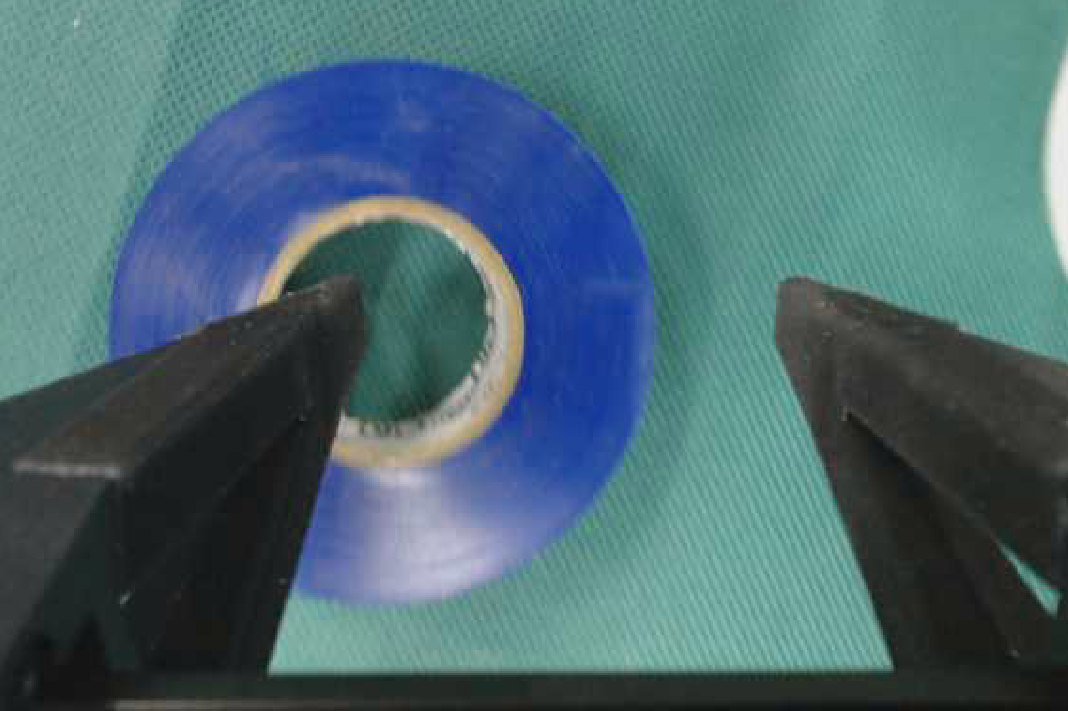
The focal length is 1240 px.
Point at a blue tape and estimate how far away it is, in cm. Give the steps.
Location: (559, 368)
Endpoints: (228, 109), (571, 523)
Apparent size = √((571 − 228)² + (523 − 109)²) = 538 px
True size ≈ 7.7 cm
Distance = focal length × true size ÷ apparent size = 1240 × 7.7 ÷ 538 = 17.7 cm
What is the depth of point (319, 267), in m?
0.190
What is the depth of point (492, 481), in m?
0.179
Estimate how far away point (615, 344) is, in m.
0.181
